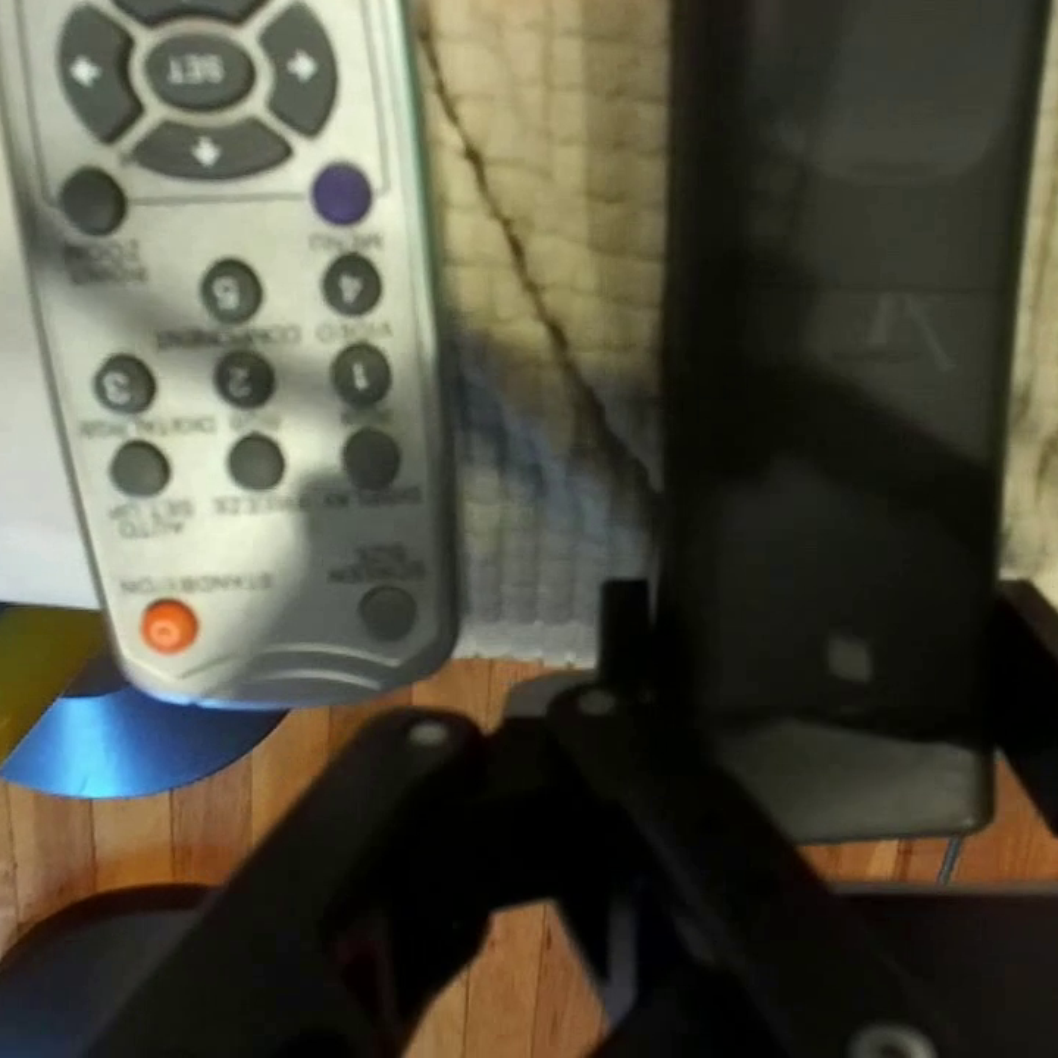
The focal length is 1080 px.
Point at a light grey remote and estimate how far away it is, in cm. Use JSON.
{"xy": [210, 115], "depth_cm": 12.8}
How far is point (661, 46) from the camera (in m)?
0.152
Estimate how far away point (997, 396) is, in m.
0.149
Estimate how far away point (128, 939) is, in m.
0.900
